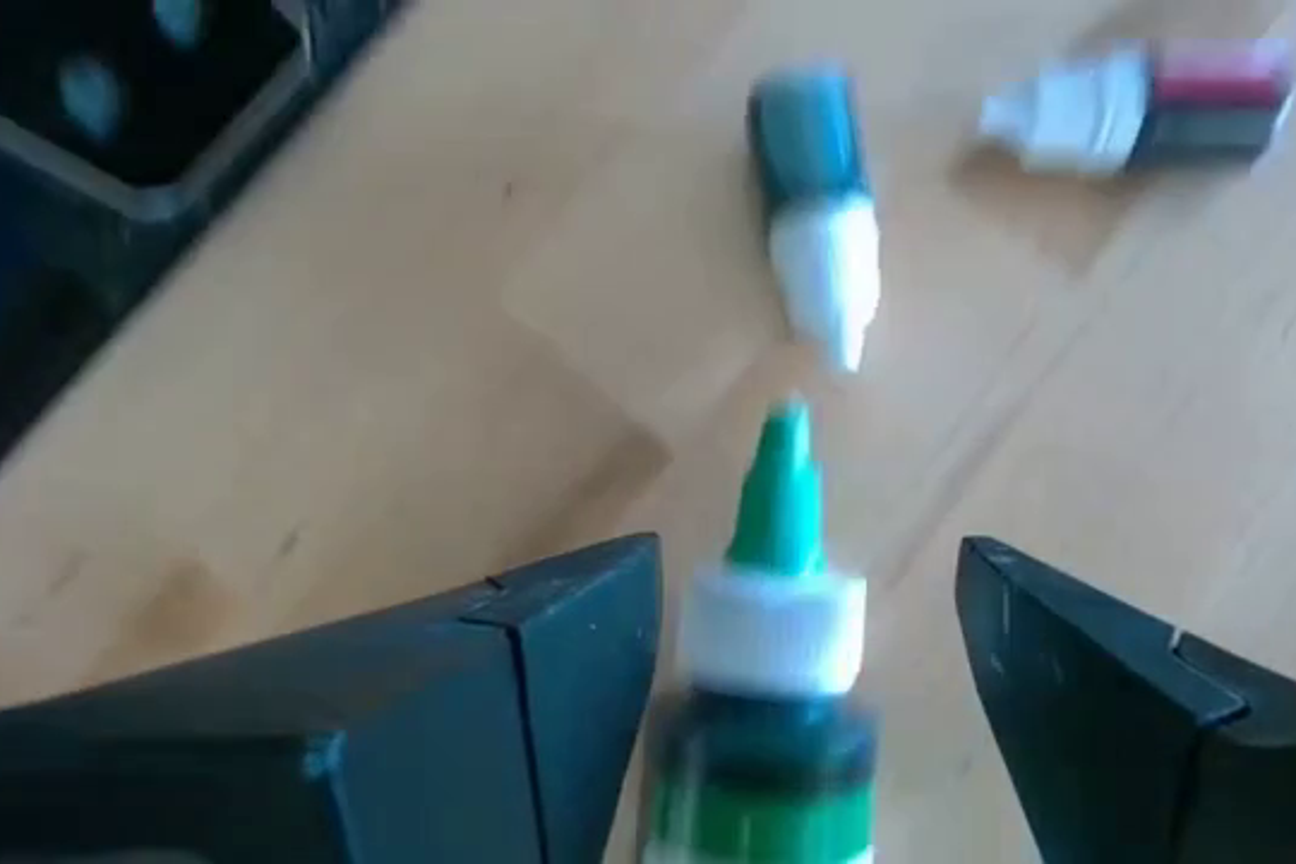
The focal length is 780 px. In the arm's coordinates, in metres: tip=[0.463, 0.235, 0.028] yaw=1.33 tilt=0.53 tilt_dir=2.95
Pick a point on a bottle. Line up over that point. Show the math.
Bottle: pixel (778, 649)
Spot straight below the gripper: (819, 565)
Error right in the picture: about -0.005 m
Error up in the picture: about -0.012 m
Picture right, in the arm's axes = (cos(yaw), sin(yaw)) = (cos(1.33), sin(1.33)) = (0.238, 0.971)
Picture up, in the arm's axes = (-sin(yaw), cos(yaw)) = (-0.971, 0.238)
Move = error right * picture right + error up * picture up = -0.005 * (0.238, 0.971) + (-0.012) * (-0.971, 0.238) = (0.010, -0.008) m
Target = tip + move = (0.463, 0.235) + (0.010, -0.008) = (0.473, 0.227) m
Length of the move = sqrt(0.010^2 + (-0.008)^2) = 0.013 m
Lined up to begin with (within 0.02 m)? 0.013 < 0.02, so yes
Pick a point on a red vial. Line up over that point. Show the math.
Red vial: pixel (1189, 109)
Spot straight below the gripper: (819, 565)
Error right in the picture: about 0.060 m
Error up in the picture: about 0.073 m
Picture right, in the arm's axes = (cos(yaw), sin(yaw)) = (cos(1.33), sin(1.33)) = (0.238, 0.971)
Picture up, in the arm's axes = (-sin(yaw), cos(yaw)) = (-0.971, 0.238)
Move = error right * picture right + error up * picture up = 0.060 * (0.238, 0.971) + 0.073 * (-0.971, 0.238) = (-0.057, 0.076) m
Target = tip + move = (0.463, 0.235) + (-0.057, 0.076) = (0.406, 0.311) m
Length of the move = sqrt((-0.057)^2 + 0.076^2) = 0.095 m
Lined up to begin with (within 0.02 m)? 0.095 >= 0.02, so no
